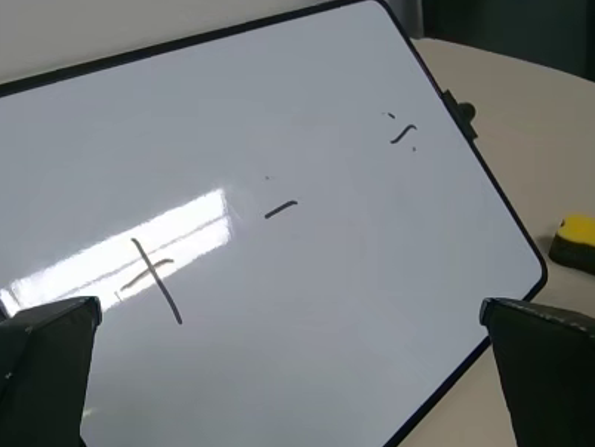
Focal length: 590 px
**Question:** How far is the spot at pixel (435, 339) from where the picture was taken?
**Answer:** Maybe 27.6 centimeters.

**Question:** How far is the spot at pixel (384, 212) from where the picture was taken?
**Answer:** Maybe 28.9 centimeters.

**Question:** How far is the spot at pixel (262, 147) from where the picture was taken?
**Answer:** Maybe 26.2 centimeters.

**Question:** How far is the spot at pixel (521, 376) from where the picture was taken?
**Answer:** Maybe 9.3 centimeters.

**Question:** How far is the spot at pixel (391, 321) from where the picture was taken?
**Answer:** Maybe 26.5 centimeters.

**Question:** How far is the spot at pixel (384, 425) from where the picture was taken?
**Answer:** Maybe 24.1 centimeters.

